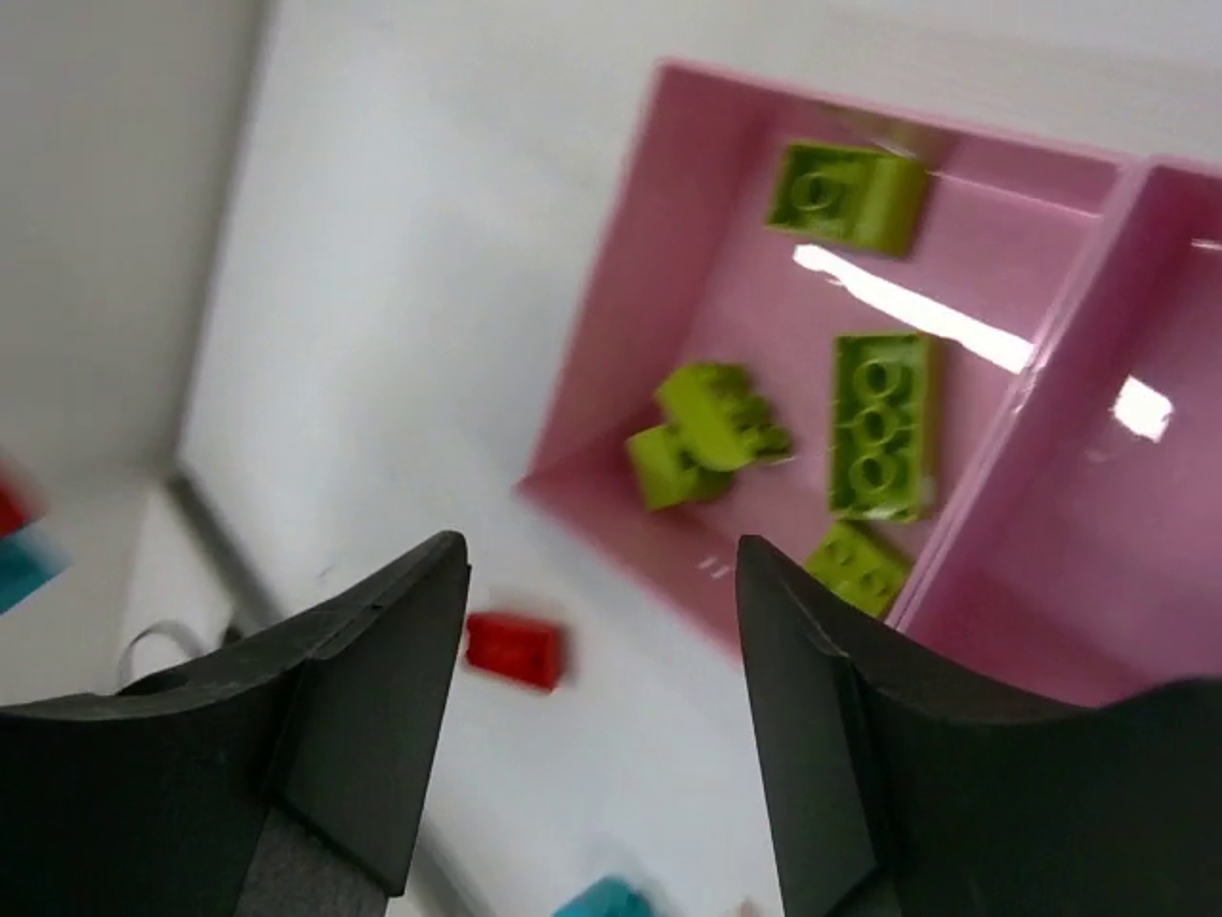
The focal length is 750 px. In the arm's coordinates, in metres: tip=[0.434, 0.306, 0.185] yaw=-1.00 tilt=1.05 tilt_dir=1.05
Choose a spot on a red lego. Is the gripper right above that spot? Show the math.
Red lego: pixel (520, 648)
Spot straight below the gripper: (870, 513)
Gap right in the image ~ -0.185 m
Gap up in the image ~ -0.077 m
Image right, in the arm's axes = (cos(yaw), sin(yaw)) = (cos(-1.00), sin(-1.00)) = (0.540, -0.841)
Image up, in the arm's axes = (-sin(yaw), cos(yaw)) = (0.841, 0.540)
Move = gap right * image right + gap up * image up = -0.185 * (0.540, -0.841) + (-0.077) * (0.841, 0.540) = (-0.165, 0.114) m
New position = tip + move = (0.434, 0.306) + (-0.165, 0.114) = (0.269, 0.420) m
Length of the move = sqrt((-0.165)**2 + 0.114**2) = 0.201 m
Lined up (within 0.02 m)? 0.201 >= 0.02, so no
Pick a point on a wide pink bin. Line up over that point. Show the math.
Wide pink bin: pixel (1020, 239)
Spot straight below the gripper: (870, 513)
Gap right in the image ~ 0.045 m
Gap up in the image ~ 0.090 m
Image right, in the arm's axes = (cos(yaw), sin(yaw)) = (cos(-1.00), sin(-1.00)) = (0.540, -0.841)
Image up, in the arm's axes = (-sin(yaw), cos(yaw)) = (0.841, 0.540)
Move = gap right * image right + gap up * image up = 0.045 * (0.540, -0.841) + 0.090 * (0.841, 0.540) = (0.100, 0.011) m
New position = tip + move = (0.434, 0.306) + (0.100, 0.011) = (0.534, 0.317) m
Length of the move = sqrt(0.100**2 + 0.011**2) = 0.101 m
Lined up before the move (within 0.02 m)? 0.101 >= 0.02, so no
